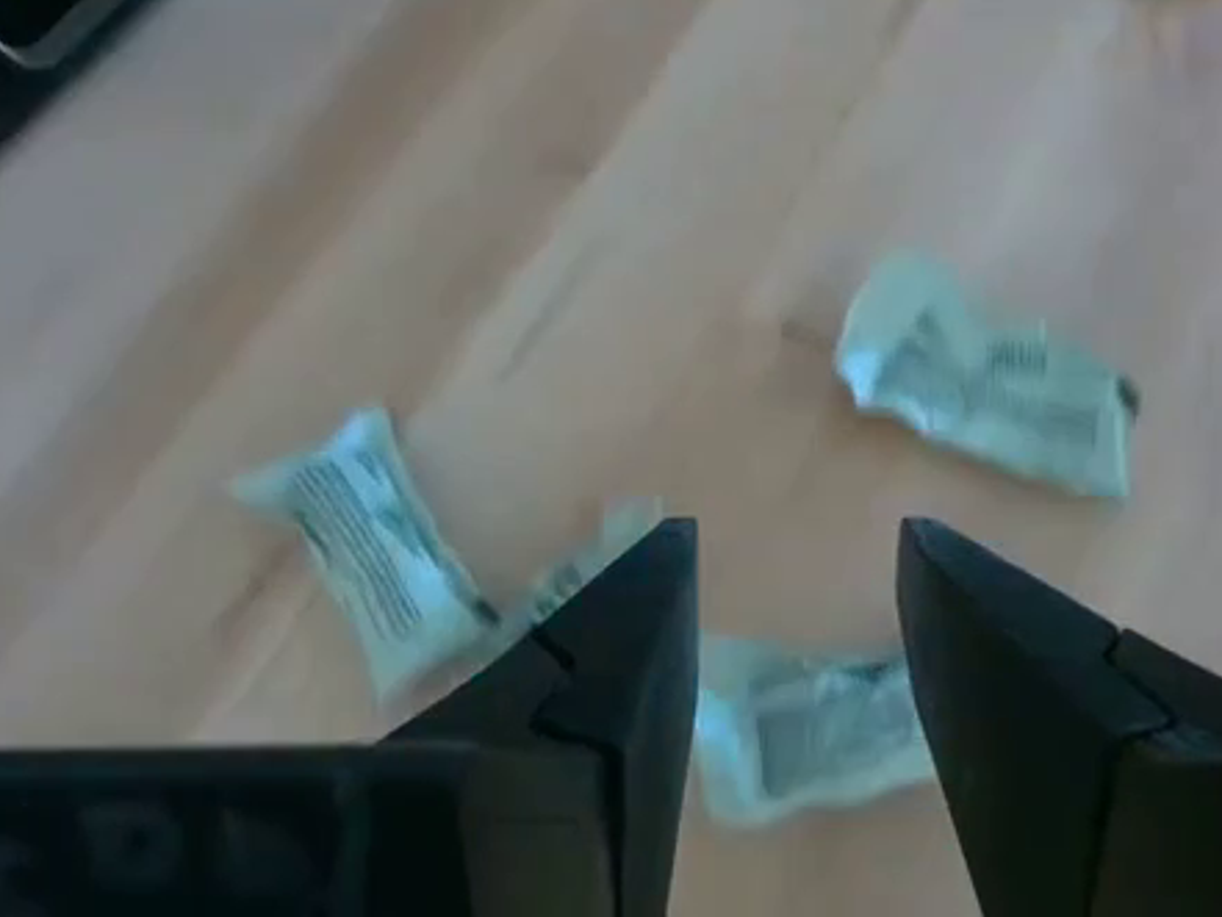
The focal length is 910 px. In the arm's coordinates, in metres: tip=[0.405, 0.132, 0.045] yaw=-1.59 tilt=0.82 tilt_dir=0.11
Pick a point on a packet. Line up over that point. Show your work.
Packet: pixel (804, 724)
Spot straight below the gripper: (833, 649)
Error right in the image ≈ -0.005 m
Error up in the image ≈ -0.012 m
Image right, in the arm's axes = (cos(yaw), sin(yaw)) = (cos(-1.59), sin(-1.59)) = (-0.019, -1.000)
Image up, in the arm's axes = (-sin(yaw), cos(yaw)) = (1.000, -0.019)
Move = error right × image right + error up × image up = -0.005 × (-0.019, -1.000) + (-0.012) × (1.000, -0.019) = (-0.012, 0.005) m
Goal = tip + move = (0.405, 0.132) + (-0.012, 0.005) = (0.393, 0.137) m
Length of the move = √((-0.012)² + 0.005²) = 0.013 m
Lined up to begin with (within 0.02 m)? 0.013 < 0.02, so yes
